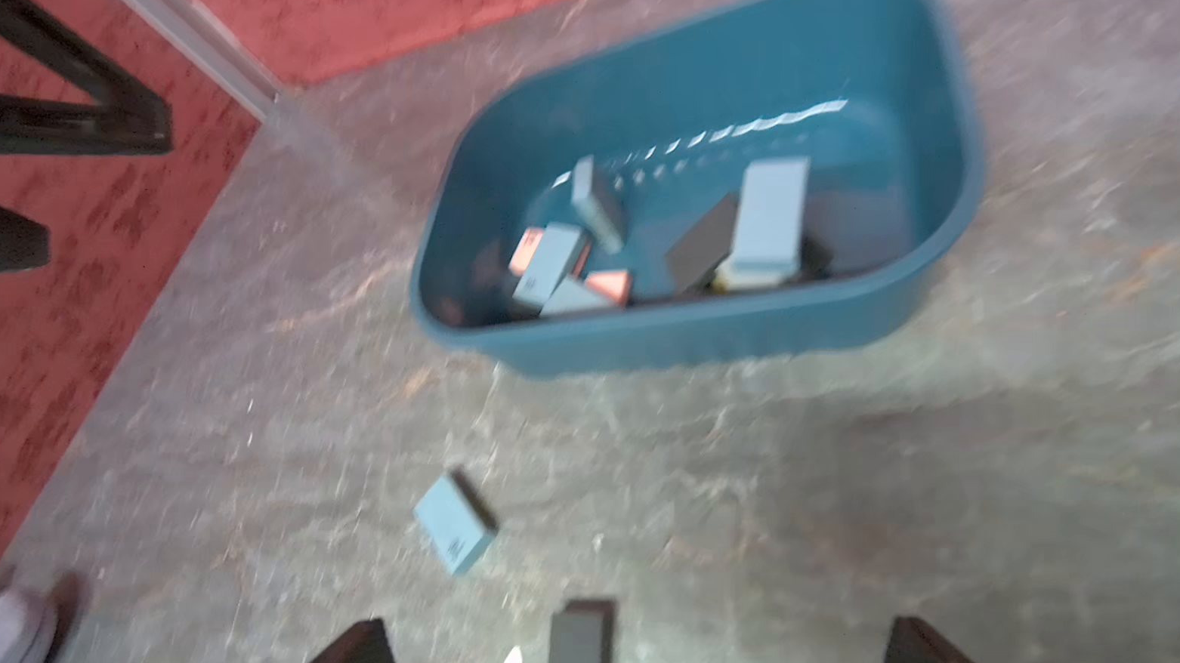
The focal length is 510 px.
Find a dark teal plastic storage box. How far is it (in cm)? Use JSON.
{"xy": [823, 72], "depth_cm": 26.2}
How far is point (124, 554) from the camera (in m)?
0.36
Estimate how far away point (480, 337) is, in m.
0.21
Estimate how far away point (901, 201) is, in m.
0.24
